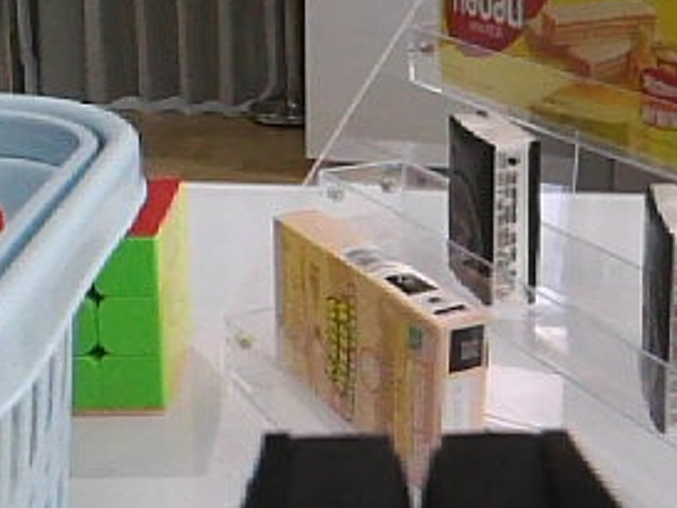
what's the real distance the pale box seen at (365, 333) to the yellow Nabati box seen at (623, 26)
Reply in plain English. The distance is about 6.7 inches.
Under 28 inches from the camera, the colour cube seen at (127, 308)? yes
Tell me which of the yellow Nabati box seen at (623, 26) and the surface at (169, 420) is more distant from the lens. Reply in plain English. I think the surface at (169, 420).
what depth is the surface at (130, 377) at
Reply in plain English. Maybe 23.0 inches.
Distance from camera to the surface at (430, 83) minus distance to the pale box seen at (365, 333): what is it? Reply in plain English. It's 3.3 inches deeper.
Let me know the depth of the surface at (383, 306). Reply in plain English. About 20.1 inches.
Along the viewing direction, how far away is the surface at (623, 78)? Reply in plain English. I'd estimate 19.2 inches.
